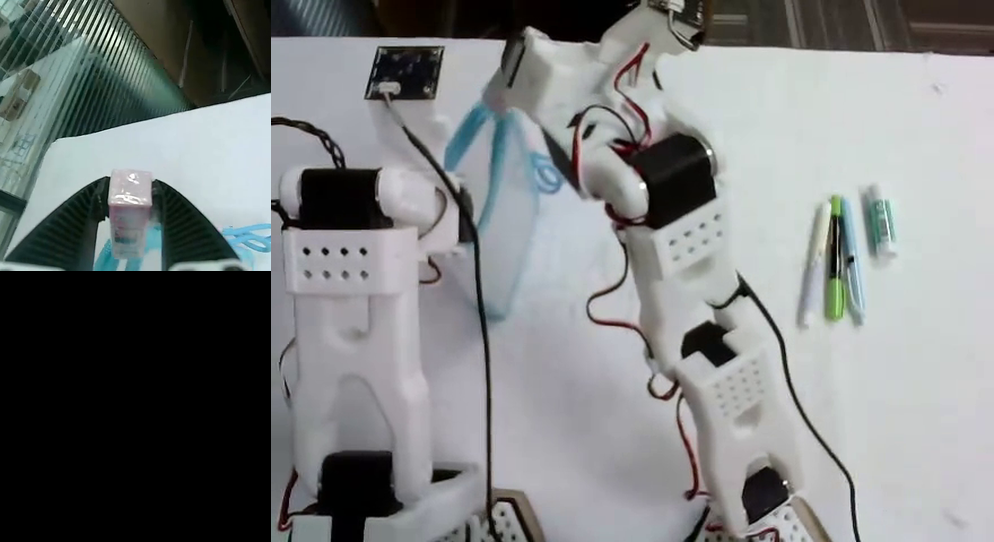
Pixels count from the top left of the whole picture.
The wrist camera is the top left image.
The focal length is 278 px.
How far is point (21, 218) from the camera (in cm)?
64.4
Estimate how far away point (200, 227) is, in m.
0.100
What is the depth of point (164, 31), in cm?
142.5
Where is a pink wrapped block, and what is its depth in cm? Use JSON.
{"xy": [131, 216], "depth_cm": 12.6}
